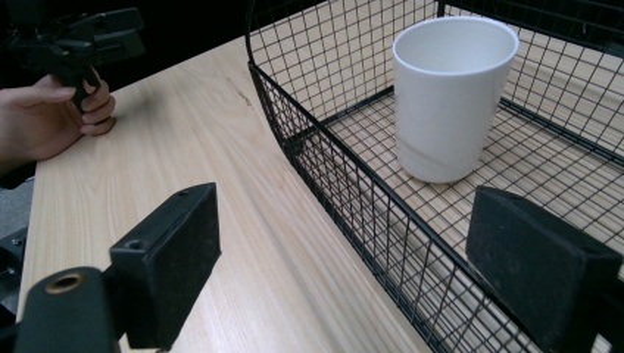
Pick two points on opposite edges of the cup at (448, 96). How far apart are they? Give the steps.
Actual size: about 6.8 cm
Edge pixels: (394, 78), (495, 113)
Size in pixels = sqrt((495 - 394)^2 + (113 - 78)^2) = 107 px
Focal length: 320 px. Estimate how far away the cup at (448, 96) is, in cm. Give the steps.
Distance from the camera = focal length * actual size / size in pixels = 320 * 6.8 / 107 = 20.3 cm
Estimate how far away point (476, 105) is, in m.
0.192
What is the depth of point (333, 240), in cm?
24.9
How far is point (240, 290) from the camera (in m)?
0.235
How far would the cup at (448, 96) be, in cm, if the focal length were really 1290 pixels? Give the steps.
Distance from the camera = focal length * actual size / size in pixels = 1290 * 6.8 / 107 = 82.0 cm
